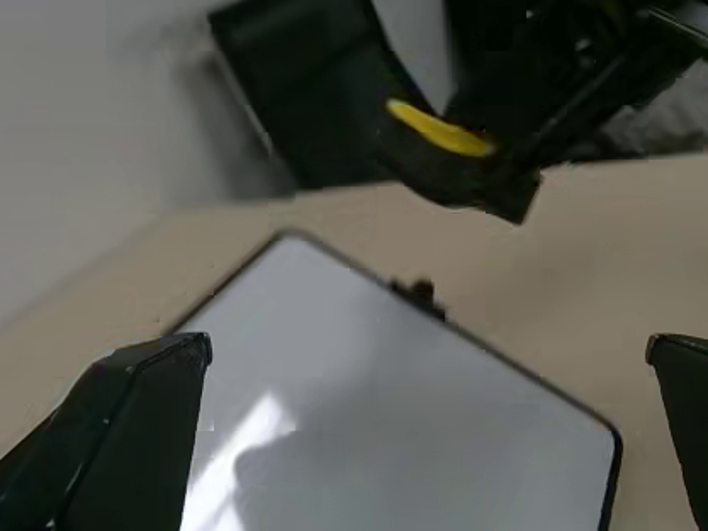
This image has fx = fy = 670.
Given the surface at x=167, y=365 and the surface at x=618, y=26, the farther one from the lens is the surface at x=618, y=26.
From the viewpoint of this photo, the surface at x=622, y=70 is 8.6 in away.
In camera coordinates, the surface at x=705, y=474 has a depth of 3.3 in.
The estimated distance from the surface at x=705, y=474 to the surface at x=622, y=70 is 6.6 in.
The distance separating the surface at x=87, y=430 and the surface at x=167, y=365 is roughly 0.7 in.
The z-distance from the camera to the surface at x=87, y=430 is 2.6 in.
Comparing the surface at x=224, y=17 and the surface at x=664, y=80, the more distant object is the surface at x=224, y=17.
